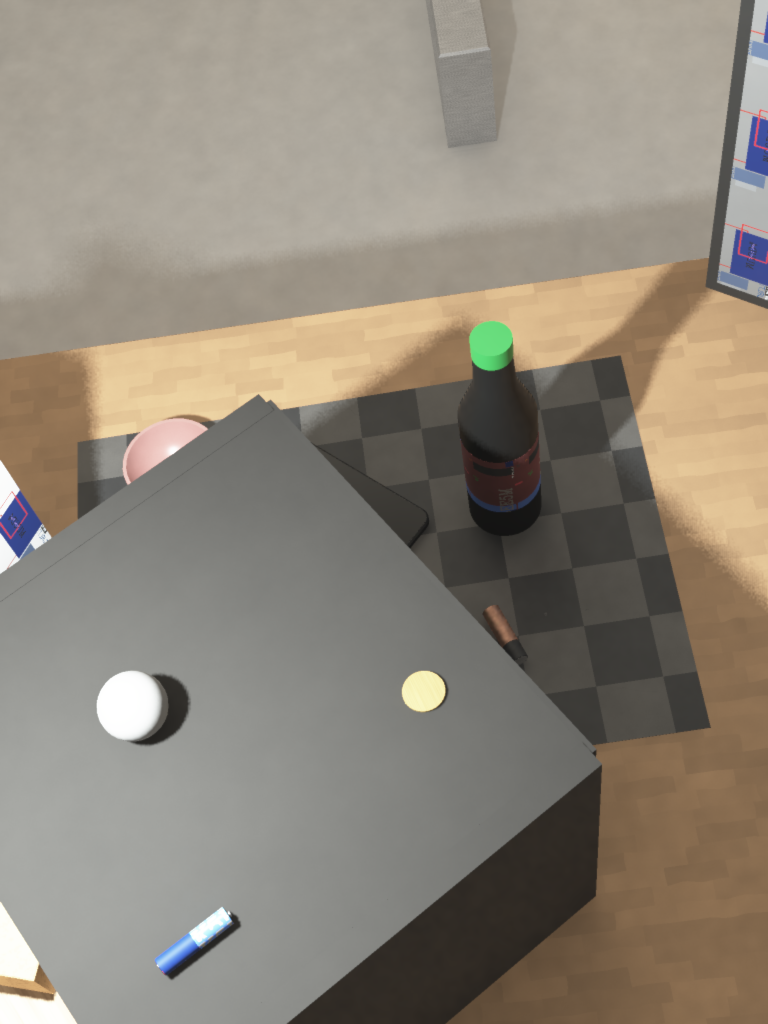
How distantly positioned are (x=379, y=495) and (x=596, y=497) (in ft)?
0.590

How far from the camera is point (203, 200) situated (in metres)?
2.575

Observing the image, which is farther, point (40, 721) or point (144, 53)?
point (144, 53)

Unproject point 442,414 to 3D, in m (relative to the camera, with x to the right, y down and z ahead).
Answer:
(0.051, -0.084, 1.240)

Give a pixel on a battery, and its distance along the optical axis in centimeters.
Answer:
(505, 634), 111.5 centimeters

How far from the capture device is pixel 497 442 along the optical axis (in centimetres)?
105.2

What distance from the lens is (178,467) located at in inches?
35.85

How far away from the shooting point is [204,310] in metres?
2.450

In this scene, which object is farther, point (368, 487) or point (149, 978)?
point (368, 487)

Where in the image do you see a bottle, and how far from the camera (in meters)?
(499, 437), 1.049 meters

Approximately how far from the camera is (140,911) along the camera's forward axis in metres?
0.772

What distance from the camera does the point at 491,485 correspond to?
1.106 metres

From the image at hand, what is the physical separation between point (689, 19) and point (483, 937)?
7.173 ft

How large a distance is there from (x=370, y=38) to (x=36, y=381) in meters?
1.648

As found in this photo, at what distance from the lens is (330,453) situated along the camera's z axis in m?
1.233

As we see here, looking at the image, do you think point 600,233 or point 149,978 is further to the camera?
point 600,233

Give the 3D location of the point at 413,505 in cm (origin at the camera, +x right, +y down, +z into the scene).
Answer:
(2.4, -0.5, 118.9)

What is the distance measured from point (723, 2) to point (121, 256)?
3.978ft

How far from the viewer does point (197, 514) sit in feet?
2.928
